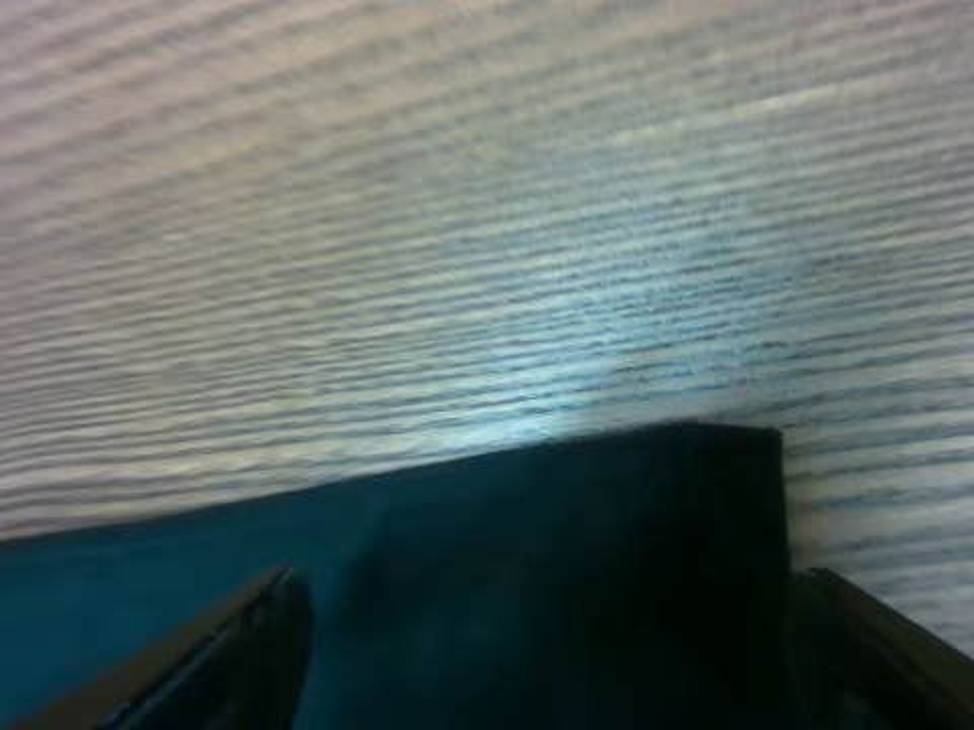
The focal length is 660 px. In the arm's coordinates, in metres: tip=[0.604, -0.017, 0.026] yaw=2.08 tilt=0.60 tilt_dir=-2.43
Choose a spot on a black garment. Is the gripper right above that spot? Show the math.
Black garment: at (548, 578)
Spot straight below the gripper: (565, 574)
Error right in the image ≈ -0.003 m
Error up in the image ≈ -0.001 m
Image right, in the arm's axes = (cos(yaw), sin(yaw)) = (cos(2.08), sin(2.08)) = (-0.487, 0.873)
Image up, in the arm's axes = (-sin(yaw), cos(yaw)) = (-0.873, -0.487)
Move = error right × image right + error up × image up = -0.003 × (-0.487, 0.873) + (-0.001) × (-0.873, -0.487) = (0.002, -0.002) m
Goal = tip + move = (0.604, -0.017) + (0.002, -0.002) = (0.606, -0.019) m
Length of the move = √(0.002² + (-0.002)²) = 0.003 m
Lined up (within 0.02 m)? 0.003 < 0.02, so yes
